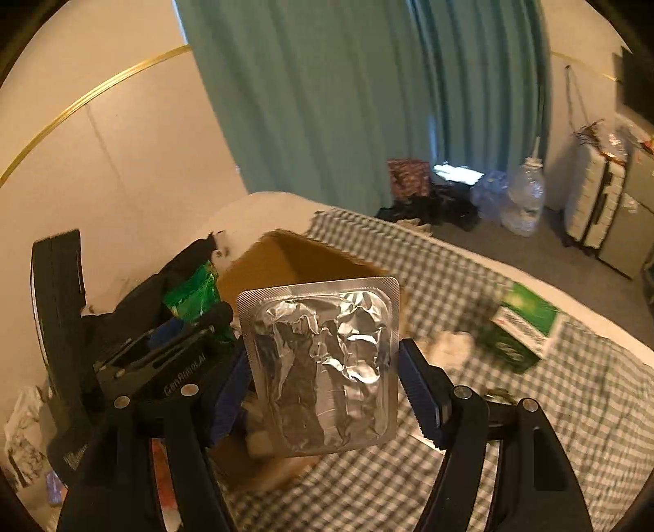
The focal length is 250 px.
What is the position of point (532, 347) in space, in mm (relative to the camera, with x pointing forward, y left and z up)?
(228, -258, -102)

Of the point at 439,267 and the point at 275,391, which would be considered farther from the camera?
the point at 439,267

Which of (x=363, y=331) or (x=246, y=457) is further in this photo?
(x=246, y=457)

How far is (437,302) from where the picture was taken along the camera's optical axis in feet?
1.231

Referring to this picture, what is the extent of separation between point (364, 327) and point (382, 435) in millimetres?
62

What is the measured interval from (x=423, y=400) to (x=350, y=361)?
40mm

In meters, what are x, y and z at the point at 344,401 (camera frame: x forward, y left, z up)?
(0.107, -0.007, -0.064)

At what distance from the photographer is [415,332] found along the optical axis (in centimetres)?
35.3

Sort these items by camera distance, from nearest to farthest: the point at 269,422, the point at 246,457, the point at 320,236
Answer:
the point at 269,422 → the point at 246,457 → the point at 320,236

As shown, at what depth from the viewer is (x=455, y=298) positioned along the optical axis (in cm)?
36.9

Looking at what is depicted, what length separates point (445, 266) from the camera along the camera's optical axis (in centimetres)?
40.7

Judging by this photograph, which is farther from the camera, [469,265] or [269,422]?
[469,265]

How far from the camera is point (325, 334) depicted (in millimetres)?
108

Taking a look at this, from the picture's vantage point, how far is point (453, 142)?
1393mm

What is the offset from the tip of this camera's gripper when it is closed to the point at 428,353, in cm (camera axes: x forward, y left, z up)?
(18.9, -13.8, -8.5)

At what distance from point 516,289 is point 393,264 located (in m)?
0.227

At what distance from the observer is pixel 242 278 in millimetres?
353

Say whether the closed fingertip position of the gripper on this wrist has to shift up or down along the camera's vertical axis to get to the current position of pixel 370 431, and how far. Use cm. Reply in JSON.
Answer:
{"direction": "down", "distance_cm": 4.7}

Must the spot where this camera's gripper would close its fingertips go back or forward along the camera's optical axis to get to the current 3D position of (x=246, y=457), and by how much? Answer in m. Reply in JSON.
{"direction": "forward", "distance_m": 0.119}

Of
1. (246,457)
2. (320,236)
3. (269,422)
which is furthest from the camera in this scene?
(320,236)

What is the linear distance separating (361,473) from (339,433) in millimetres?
223

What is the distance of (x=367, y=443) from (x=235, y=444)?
0.862 ft

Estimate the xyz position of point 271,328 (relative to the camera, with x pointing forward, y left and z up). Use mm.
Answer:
(106, 26, -27)

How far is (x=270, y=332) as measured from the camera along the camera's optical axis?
10.6cm

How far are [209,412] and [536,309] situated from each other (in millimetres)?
372

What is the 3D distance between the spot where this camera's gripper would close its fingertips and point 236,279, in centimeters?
25.9

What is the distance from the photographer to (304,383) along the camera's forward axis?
106mm
